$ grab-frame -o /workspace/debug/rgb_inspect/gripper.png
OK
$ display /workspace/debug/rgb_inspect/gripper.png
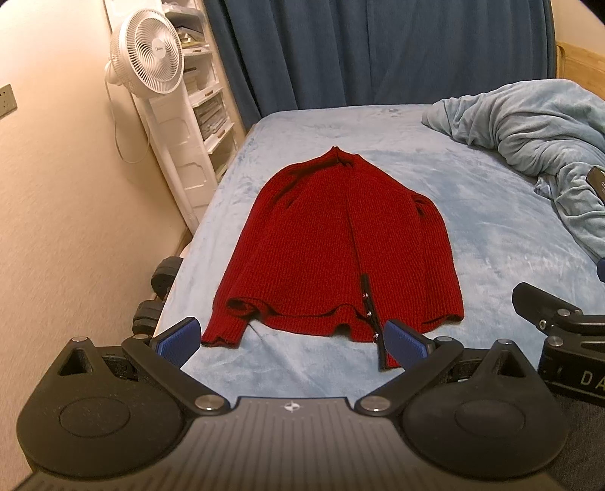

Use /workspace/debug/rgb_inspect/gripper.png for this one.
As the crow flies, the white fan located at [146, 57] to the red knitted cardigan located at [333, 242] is 78cm.
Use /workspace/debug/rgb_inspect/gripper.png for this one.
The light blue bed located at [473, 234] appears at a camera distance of 54cm.
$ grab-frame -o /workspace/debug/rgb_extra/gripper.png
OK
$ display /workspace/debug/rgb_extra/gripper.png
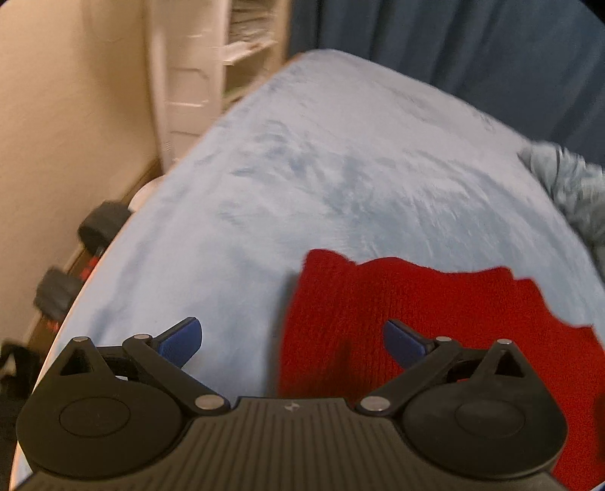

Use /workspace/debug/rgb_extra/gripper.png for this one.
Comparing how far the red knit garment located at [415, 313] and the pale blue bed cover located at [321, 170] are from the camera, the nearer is the red knit garment.
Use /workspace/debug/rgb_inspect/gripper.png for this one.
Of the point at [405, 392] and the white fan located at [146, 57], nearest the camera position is the point at [405, 392].
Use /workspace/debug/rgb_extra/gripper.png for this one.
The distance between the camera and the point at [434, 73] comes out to 87cm.
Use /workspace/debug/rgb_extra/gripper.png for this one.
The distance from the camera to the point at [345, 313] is 21cm.
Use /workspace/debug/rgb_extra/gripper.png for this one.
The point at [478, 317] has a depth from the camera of 24cm.
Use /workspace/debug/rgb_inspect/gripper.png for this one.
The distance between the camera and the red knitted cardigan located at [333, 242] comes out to 56cm.
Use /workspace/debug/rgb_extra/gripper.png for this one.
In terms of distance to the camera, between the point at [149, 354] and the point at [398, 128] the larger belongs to the point at [398, 128].
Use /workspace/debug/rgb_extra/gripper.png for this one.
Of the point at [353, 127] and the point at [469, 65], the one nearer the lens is the point at [353, 127].
